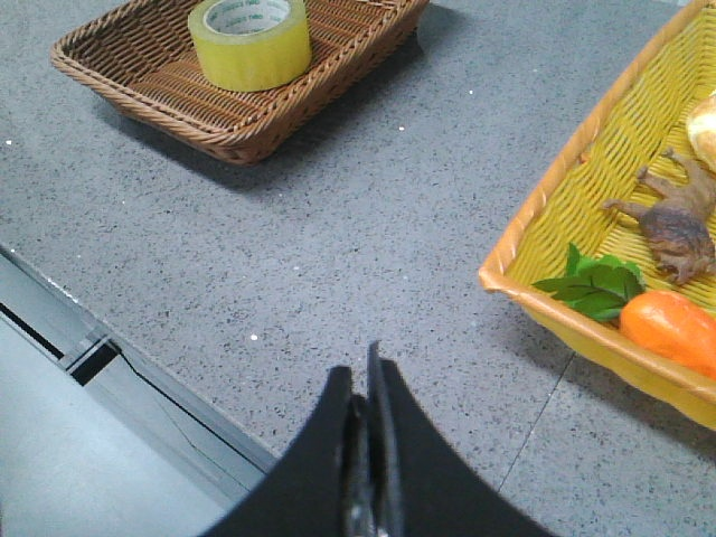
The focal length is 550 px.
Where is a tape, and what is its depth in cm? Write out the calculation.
Location: (252, 44)
Edge pixels: (195, 45), (309, 45)
Apparent size = 309 - 195 = 114 px
True size ≈ 10.5 cm
Depth = focal length · true size / apparent size = 550 · 10.5 / 114 = 50.7 cm
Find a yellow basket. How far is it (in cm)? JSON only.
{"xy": [638, 120], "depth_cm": 42.8}
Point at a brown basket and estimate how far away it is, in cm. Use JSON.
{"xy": [132, 55], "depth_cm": 54.9}
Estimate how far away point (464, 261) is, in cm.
40.0
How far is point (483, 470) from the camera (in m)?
0.306
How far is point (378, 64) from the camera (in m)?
0.549
